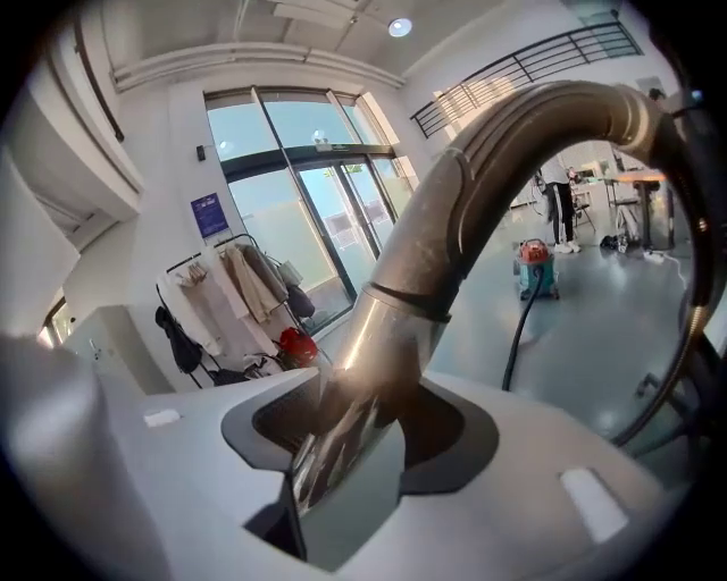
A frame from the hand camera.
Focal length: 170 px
camera range gap point (x=437, y=149) over point (x=461, y=320) = 2.13 m
depth at point (x=366, y=149) = 2.90 m
farther from lens, point (x=283, y=257) or point (x=383, y=242) = point (x=383, y=242)
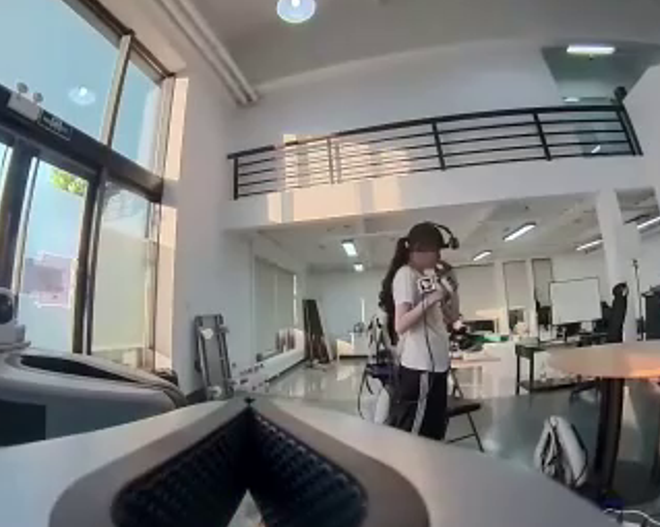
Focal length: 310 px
depth at point (x=112, y=280) = 2.61 m
farther from lens, point (x=249, y=69) or point (x=135, y=166) = point (x=249, y=69)
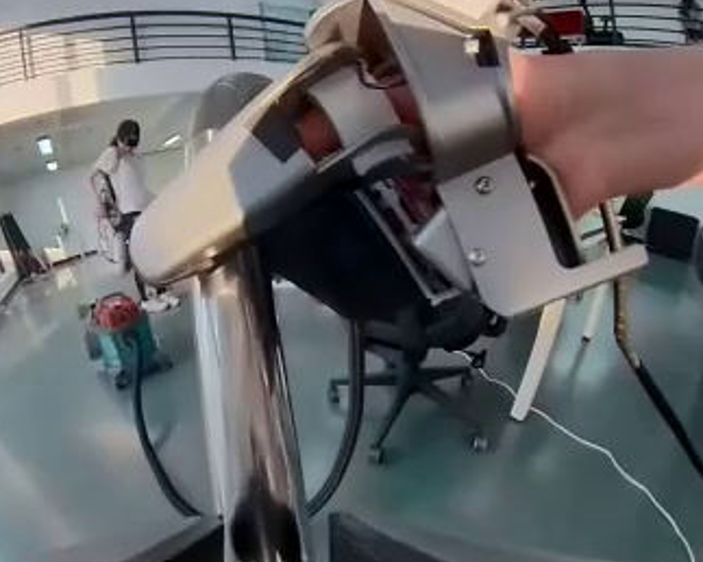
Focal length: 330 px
depth at point (x=48, y=312) = 2.62 m
farther from lens, point (x=473, y=312) or point (x=66, y=120) = point (x=66, y=120)
